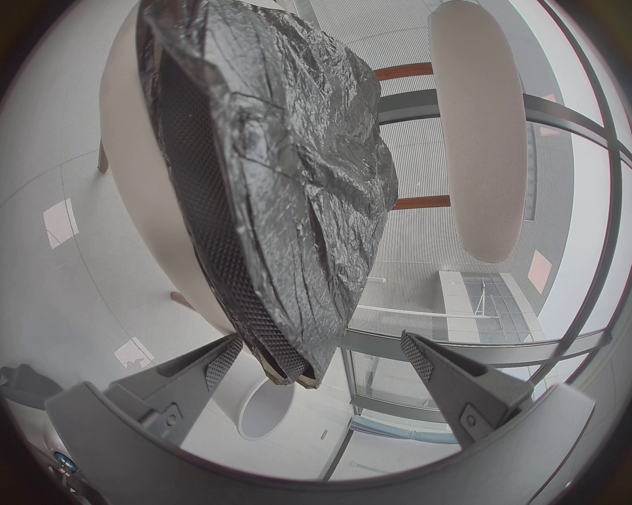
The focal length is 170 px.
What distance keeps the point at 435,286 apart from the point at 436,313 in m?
0.215

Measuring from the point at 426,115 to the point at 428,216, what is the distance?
1.501 ft

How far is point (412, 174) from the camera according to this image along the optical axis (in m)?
0.665

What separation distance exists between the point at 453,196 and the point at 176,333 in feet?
2.356

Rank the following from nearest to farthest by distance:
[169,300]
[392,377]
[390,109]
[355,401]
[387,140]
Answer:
1. [169,300]
2. [390,109]
3. [387,140]
4. [392,377]
5. [355,401]

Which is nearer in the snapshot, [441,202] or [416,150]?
[441,202]

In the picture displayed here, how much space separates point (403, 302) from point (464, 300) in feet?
1.251

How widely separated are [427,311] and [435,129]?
3.272 ft

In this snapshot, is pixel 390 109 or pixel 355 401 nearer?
pixel 390 109

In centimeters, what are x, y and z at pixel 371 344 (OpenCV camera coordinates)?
(42.7, 69.4, 116.7)

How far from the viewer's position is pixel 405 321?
102.9 centimetres

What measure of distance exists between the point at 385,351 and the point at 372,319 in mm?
264

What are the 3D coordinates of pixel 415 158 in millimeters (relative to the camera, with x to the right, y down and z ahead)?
(440, -418, 626)

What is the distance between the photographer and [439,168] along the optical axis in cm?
59.8

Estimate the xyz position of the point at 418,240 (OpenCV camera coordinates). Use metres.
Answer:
(0.522, -0.062, 0.785)

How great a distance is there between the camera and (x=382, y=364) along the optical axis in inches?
51.55

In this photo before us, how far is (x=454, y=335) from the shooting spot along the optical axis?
89.7 centimetres

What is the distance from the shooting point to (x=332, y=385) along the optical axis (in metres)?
1.214

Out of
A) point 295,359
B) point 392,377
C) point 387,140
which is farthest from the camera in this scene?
point 392,377

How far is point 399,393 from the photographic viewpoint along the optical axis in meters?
1.437

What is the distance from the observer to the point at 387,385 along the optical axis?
4.706 feet

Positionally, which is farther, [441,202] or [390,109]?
[390,109]

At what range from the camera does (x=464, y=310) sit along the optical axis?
2.632ft
